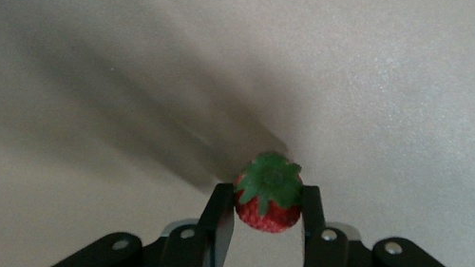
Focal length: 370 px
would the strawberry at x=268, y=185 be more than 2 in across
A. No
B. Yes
A
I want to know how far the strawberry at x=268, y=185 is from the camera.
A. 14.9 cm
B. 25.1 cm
A
